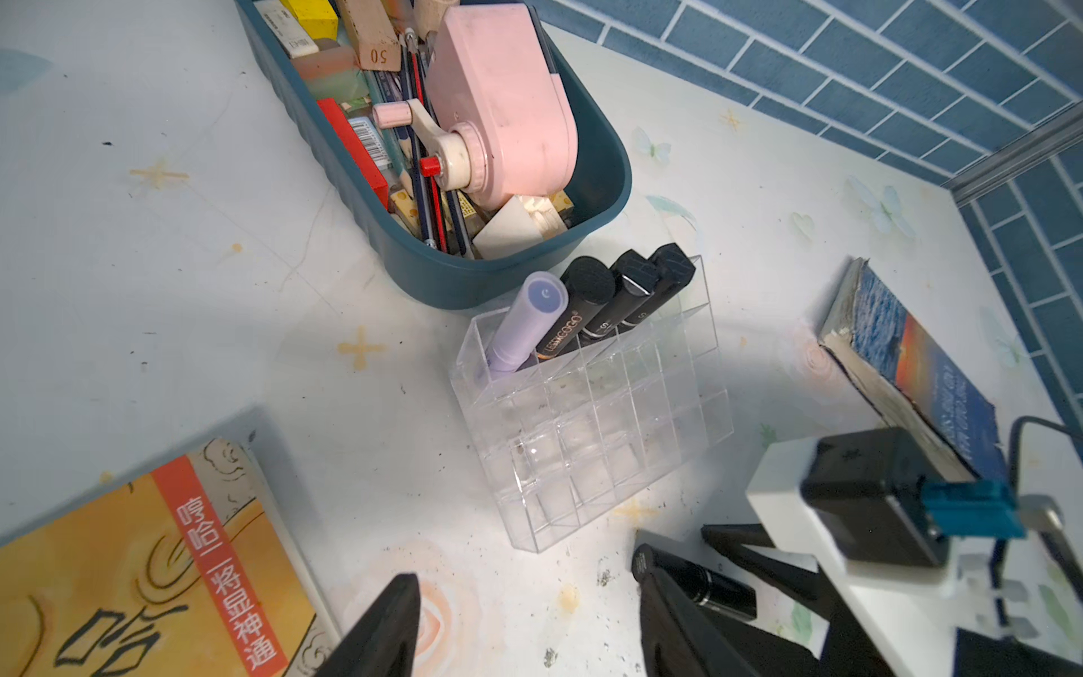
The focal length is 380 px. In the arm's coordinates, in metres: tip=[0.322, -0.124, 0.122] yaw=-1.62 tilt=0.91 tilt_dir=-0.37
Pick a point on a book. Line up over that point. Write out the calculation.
Book: pixel (163, 581)
Spot straight below the gripper: (448, 551)
Gap right in the picture: about -0.106 m
Gap up in the picture: about -0.005 m
Picture right, in the arm's axes = (cos(yaw), sin(yaw)) = (cos(-1.62), sin(-1.62)) = (-0.049, -0.999)
Picture up, in the arm's axes = (-sin(yaw), cos(yaw)) = (0.999, -0.049)
Move = gap right * picture right + gap up * picture up = -0.106 * (-0.049, -0.999) + (-0.005) * (0.999, -0.049) = (0.000, 0.106) m
Goal = tip + move = (0.322, -0.124) + (0.000, 0.106) = (0.322, -0.018) m
Length of the move = sqrt(0.000^2 + 0.106^2) = 0.106 m
Lined up before the move (within 0.02 m)? 0.106 >= 0.02, so no
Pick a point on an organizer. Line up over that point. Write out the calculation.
Organizer: pixel (595, 419)
Spot straight below the gripper: (448, 551)
Gap right in the picture: about 0.087 m
Gap up in the picture: about 0.068 m
Picture right, in the arm's axes = (cos(yaw), sin(yaw)) = (cos(-1.62), sin(-1.62)) = (-0.049, -0.999)
Picture up, in the arm's axes = (-sin(yaw), cos(yaw)) = (0.999, -0.049)
Move = gap right * picture right + gap up * picture up = 0.087 * (-0.049, -0.999) + 0.068 * (0.999, -0.049) = (0.064, -0.090) m
Goal = tip + move = (0.322, -0.124) + (0.064, -0.090) = (0.386, -0.214) m
Length of the move = sqrt(0.064^2 + (-0.090)^2) = 0.110 m
Lined up before the move (within 0.02 m)? 0.110 >= 0.02, so no
